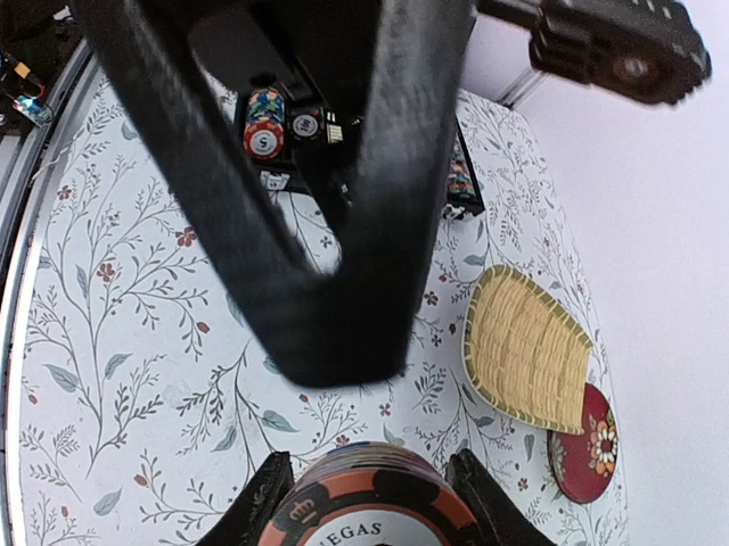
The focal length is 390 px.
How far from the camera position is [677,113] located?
40.5 centimetres

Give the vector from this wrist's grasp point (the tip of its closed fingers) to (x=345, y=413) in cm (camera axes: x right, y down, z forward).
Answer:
(-1.9, 6.9, 22.1)

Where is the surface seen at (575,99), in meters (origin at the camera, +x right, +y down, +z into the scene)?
(0.375, -0.306, 0.577)

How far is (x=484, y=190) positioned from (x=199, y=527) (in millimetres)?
511

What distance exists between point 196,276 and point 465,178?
31.4 cm

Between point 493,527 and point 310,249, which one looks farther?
point 310,249

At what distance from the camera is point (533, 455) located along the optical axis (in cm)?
38.0

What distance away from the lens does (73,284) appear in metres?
0.253

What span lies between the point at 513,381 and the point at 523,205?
0.281 metres

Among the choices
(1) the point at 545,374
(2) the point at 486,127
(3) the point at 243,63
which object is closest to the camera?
(3) the point at 243,63

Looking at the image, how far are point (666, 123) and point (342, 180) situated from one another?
1.839 ft

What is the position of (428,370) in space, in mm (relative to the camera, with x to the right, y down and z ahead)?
(61, 97, 366)

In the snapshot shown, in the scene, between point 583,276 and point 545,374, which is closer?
point 545,374

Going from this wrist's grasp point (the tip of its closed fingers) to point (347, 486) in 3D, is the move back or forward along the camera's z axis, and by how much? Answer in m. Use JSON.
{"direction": "back", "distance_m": 0.034}

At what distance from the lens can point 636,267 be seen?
476mm

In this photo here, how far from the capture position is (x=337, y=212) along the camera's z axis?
14.6 centimetres

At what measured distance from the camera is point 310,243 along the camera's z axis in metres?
0.365

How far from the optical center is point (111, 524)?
0.647ft

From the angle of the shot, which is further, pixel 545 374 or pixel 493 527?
pixel 545 374

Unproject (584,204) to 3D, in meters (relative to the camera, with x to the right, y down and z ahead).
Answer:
(0.362, -0.110, 0.567)

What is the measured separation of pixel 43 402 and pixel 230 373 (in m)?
0.156

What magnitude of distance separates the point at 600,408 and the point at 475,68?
0.615 m

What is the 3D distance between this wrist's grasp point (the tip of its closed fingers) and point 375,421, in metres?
0.242

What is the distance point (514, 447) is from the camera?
0.373 metres

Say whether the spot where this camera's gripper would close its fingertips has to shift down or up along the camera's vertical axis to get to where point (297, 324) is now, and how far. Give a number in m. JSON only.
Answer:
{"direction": "up", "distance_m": 0.046}

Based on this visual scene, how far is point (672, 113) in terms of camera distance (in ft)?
1.351

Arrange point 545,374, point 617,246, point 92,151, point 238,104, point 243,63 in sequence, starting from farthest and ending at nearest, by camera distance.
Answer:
1. point 617,246
2. point 545,374
3. point 238,104
4. point 92,151
5. point 243,63
